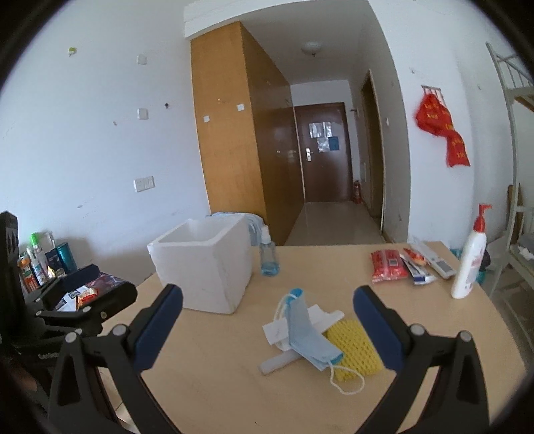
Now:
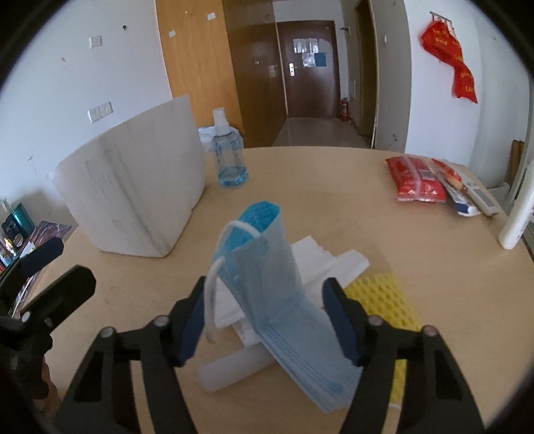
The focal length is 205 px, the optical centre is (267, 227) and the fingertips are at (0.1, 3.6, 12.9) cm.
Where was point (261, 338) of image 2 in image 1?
[291, 347]
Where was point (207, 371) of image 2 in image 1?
[264, 363]
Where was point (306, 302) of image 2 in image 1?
[313, 331]
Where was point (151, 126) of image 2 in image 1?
[232, 238]
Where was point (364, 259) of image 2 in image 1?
[342, 314]
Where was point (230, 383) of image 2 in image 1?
[276, 368]
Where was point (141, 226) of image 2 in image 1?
[224, 296]
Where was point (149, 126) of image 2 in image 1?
[231, 238]
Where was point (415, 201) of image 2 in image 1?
[384, 280]
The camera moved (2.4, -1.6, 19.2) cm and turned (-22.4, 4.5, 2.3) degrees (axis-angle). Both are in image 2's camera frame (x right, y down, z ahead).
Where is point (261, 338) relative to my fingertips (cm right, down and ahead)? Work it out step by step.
Same point in image 1: (291, 347)
Lens distortion: too large to triangulate
Depth ≈ 12.9 cm
Right of the camera ≈ -0.4 cm
Down from the camera ≈ 7.8 cm
Offset = (right, down, depth) - fingertips = (-0.4, 7.8, 12.9) - (0.1, 3.6, 12.9) = (-0.5, 4.2, 0.0) cm
Between the fingers? no
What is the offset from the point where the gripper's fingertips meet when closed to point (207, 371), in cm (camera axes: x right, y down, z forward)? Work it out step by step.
Same point in image 1: (264, 363)
Lens distortion: too large to triangulate
Depth ≈ 12.0 cm
Right of the camera ≈ -4.5 cm
Down from the camera ≈ 10.8 cm
Offset = (right, down, depth) - fingertips = (-4.5, 10.8, 12.0) - (0.1, 3.6, 12.9) = (-4.6, 7.2, -0.9) cm
Between the fingers? no
